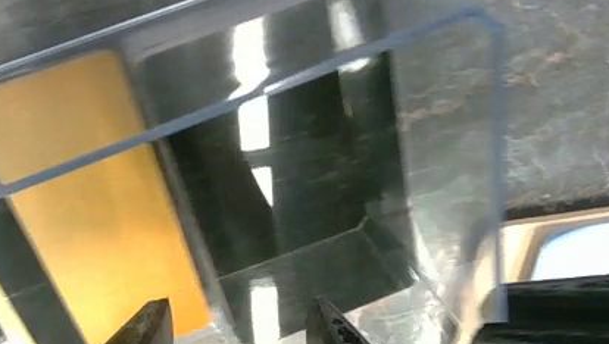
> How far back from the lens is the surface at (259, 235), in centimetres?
Roughly 18.6 centimetres.
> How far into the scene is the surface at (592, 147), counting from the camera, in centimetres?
Roughly 21.7 centimetres.
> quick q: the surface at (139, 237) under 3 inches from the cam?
No.
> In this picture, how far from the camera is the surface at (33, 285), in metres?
Roughly 0.159 metres.
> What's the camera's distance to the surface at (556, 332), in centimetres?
Roughly 13.0 centimetres.
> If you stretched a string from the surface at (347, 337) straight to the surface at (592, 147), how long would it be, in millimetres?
Roughly 137 millimetres.
